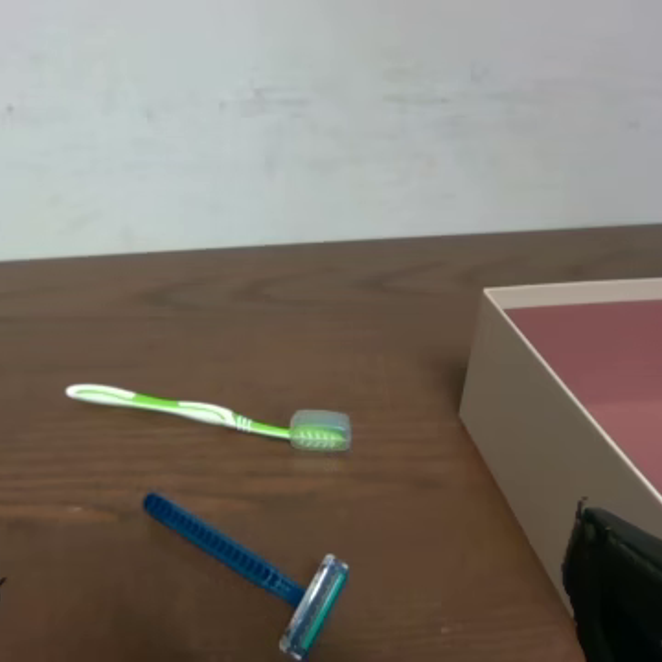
(1) how much do we translate the arm in the plane at right angles to the fingers to target the blue razor at (311, 600)
Solution: right by 0.019 metres and down by 0.146 metres
(2) What is the distance that the fingertips are from the green toothbrush at (320, 429)?
Solution: approximately 0.263 metres
(3) if the hand moves 0.08 metres straight ahead, does it still fall short of the blue razor at (311, 600)
Solution: yep
